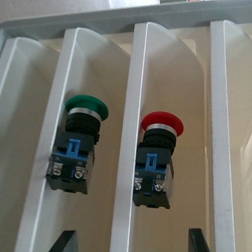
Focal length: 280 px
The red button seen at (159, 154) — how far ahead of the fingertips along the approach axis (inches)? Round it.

~2 inches

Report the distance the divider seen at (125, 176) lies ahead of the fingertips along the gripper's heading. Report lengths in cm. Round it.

~3 centimetres

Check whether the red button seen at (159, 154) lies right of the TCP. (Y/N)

Y

